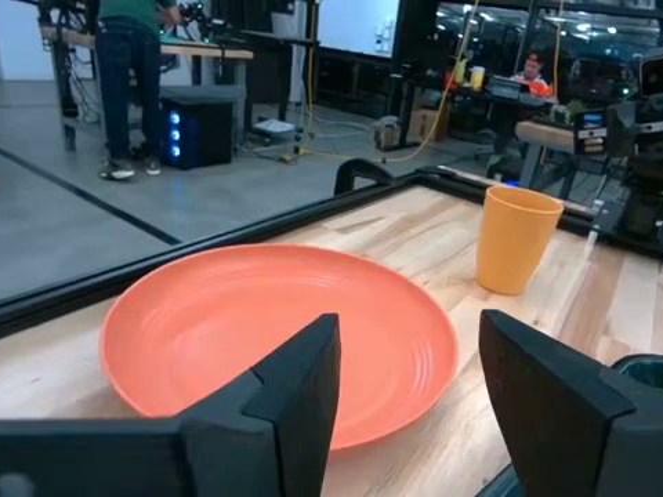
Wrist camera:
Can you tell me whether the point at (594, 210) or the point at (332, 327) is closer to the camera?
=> the point at (332, 327)
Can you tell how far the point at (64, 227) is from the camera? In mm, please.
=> 2391 millimeters
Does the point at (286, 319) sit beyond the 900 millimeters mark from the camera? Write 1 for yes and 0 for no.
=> 0
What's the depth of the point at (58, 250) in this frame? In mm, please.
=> 2161 millimeters
